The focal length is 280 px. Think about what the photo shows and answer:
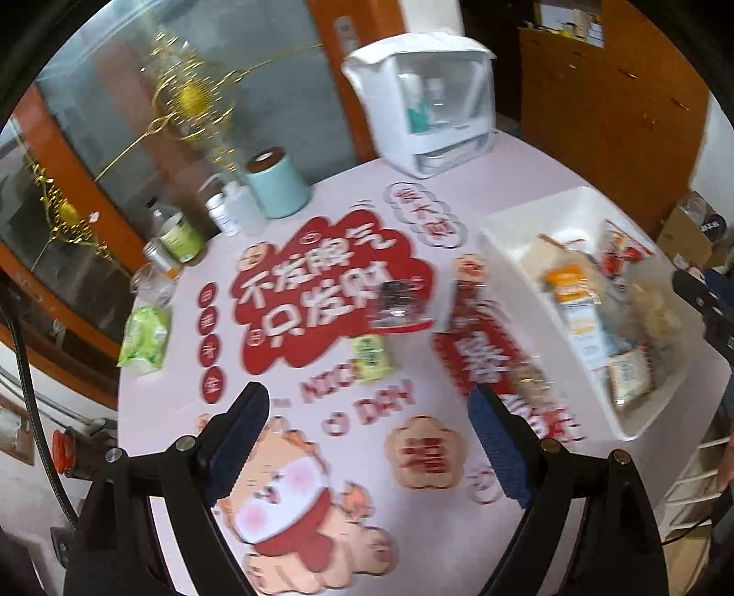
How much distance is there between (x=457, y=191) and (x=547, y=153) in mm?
1901

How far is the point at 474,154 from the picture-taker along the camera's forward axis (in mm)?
549

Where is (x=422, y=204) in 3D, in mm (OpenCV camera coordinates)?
(109, -202, 502)

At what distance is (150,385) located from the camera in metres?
0.428

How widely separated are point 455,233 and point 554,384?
287 millimetres

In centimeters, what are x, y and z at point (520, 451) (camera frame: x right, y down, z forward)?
(4.6, 4.2, 6.7)

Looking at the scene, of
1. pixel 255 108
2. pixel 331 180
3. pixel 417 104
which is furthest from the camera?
pixel 331 180

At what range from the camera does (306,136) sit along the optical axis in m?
0.571

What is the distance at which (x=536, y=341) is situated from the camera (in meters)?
0.303

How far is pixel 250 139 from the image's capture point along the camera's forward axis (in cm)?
52.1

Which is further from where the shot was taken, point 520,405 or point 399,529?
point 520,405

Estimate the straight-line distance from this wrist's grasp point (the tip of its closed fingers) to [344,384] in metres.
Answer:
0.231

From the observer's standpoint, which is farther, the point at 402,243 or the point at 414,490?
the point at 402,243

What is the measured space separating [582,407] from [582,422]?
0.083 feet

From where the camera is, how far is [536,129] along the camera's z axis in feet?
5.004

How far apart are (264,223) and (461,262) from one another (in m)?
0.424

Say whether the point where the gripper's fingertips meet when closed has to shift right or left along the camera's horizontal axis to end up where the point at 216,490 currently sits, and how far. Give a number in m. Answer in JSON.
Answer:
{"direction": "left", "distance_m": 0.043}

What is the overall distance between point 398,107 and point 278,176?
10.58 inches

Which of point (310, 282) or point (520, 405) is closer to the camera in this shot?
point (520, 405)

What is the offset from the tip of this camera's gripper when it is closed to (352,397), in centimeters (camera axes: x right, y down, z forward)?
(-1.6, 7.3, 21.0)

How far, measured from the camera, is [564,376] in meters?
0.254

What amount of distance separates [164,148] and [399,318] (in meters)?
0.618

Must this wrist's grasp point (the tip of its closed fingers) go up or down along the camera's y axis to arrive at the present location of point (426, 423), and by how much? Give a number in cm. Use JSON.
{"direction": "down", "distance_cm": 9.5}

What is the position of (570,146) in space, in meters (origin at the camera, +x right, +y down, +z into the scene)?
(1.445, -1.160, 1.332)

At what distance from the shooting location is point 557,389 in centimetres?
27.8

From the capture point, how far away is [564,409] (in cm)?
26.4

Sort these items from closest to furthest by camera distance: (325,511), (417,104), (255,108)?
(325,511) → (417,104) → (255,108)
